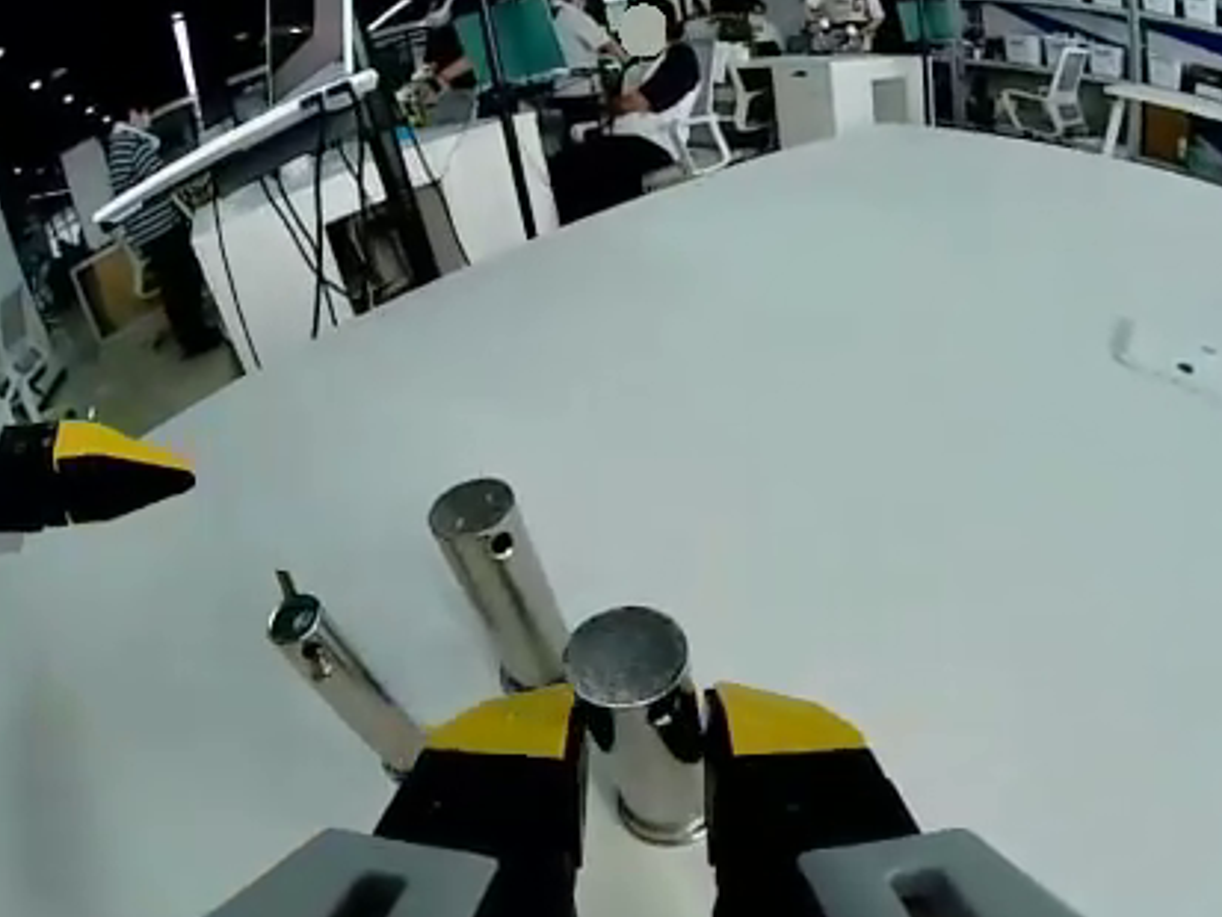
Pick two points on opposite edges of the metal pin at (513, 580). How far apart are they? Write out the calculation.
Real size ≈ 1.7 cm
Endpoints: (470, 597), (542, 569)
Size in the image = √((542 − 470)² + (597 − 569)²) = 77 px
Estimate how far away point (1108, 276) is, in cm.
30.2
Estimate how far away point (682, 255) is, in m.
0.43
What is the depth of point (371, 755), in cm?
14.5
